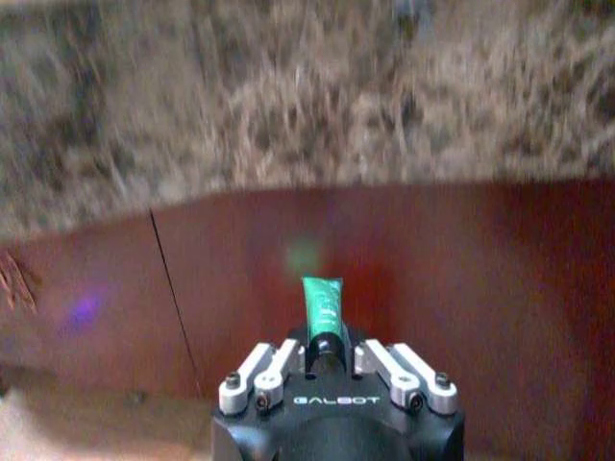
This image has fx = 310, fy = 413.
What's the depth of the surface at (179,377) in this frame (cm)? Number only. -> 66.8
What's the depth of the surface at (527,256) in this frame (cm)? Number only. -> 39.7
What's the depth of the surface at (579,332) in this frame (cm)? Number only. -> 41.2
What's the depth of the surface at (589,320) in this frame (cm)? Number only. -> 40.3
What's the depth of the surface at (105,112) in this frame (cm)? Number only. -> 36.1
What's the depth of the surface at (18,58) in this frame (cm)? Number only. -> 32.6
